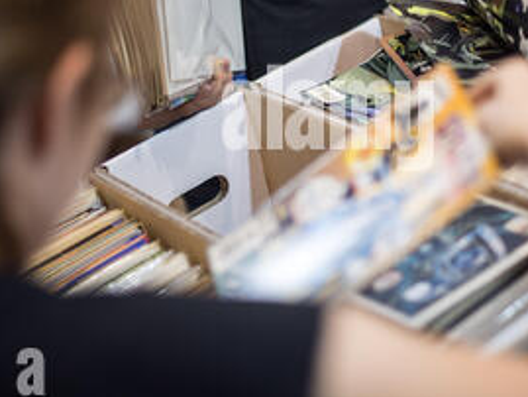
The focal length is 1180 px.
(1) Tell me the distance between the camera and the cardboard box @ x=224, y=156.
Solution: Approximately 1.387 m
(2) Where along the depth axis is the open comic book @ x=364, y=201, counting from the camera?
Solution: Approximately 0.905 m
(3) What is the longest dimension of the open comic book @ x=364, y=201?
Solution: Approximately 0.232 m
(4) What's the length of the vector from the open comic book @ x=364, y=201 to the cardboard box @ x=224, y=156?
Solution: Approximately 0.505 m
